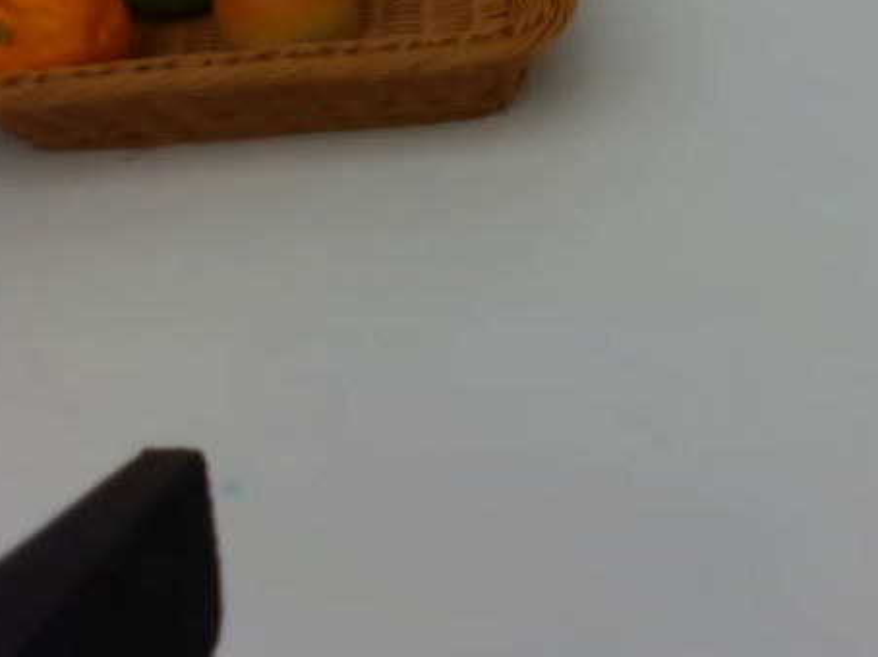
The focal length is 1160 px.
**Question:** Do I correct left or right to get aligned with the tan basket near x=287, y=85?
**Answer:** Left.

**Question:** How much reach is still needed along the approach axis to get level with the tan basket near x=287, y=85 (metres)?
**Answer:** About 0.353 metres.

